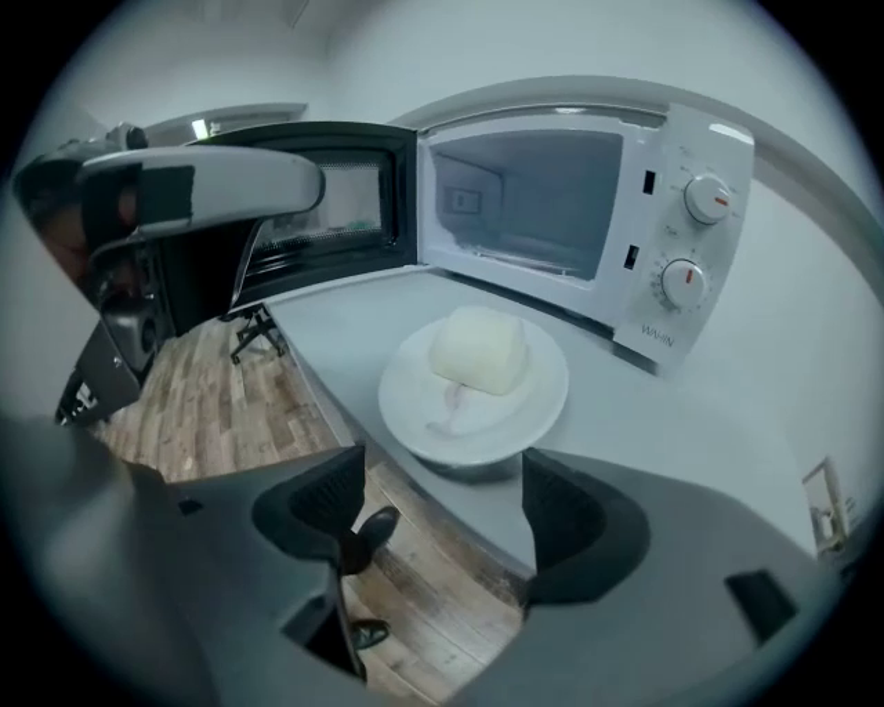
how wide the food is (mm)? Digits only.
59
Quick one: depth of the food (mm)? Digits only.
122
camera to the white plate distance pls
Answer in mm. Digits only.
104
